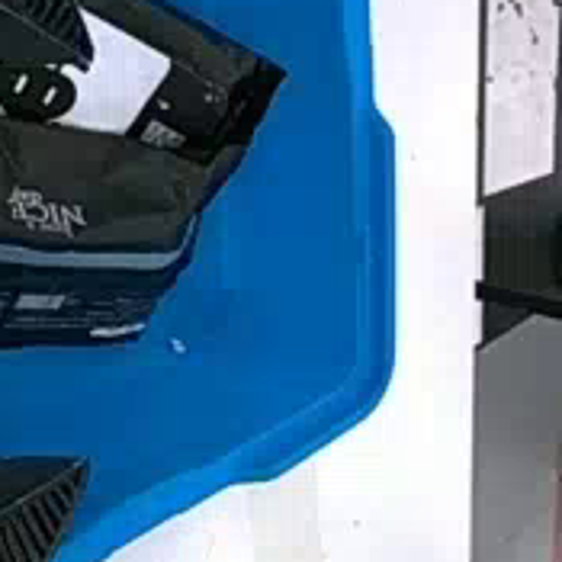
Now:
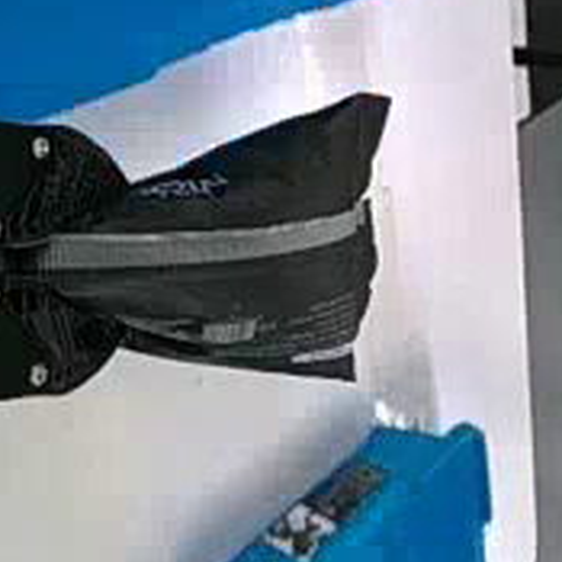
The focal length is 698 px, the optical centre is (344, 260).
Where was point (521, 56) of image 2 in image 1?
[479, 291]
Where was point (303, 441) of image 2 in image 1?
out of view
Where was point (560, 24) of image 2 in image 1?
[516, 257]
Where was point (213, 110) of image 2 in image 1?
hidden
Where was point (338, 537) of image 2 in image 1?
out of view
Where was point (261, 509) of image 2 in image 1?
out of view
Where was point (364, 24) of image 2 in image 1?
hidden
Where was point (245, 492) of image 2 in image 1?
out of view
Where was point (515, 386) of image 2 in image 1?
out of view
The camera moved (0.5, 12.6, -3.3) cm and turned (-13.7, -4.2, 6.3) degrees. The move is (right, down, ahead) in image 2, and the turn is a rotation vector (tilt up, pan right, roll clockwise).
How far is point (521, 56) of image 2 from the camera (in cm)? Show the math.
Match in image 1: (479, 291)
Lens distortion: small
Without the rotation = (479, 291) rotated by (13.7, 4.2, -6.3) degrees = (530, 103)
Parallax in y = 103 - 56 = 47 px
Pixels from centre = 103 - 260 = -157 px
Depth = (focal length * move down - pixels from centre * move ahead) / parallax = (698 * 12.6 - (-157) * (-3.3)) / 47 = (8794.8 - 518.1) / 47 = 8276.7 / 47 = 176.1 cm
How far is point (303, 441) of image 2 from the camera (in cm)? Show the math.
Match in image 1: out of view, so can't triangulate
Depth by eye ≈ 47.6 cm
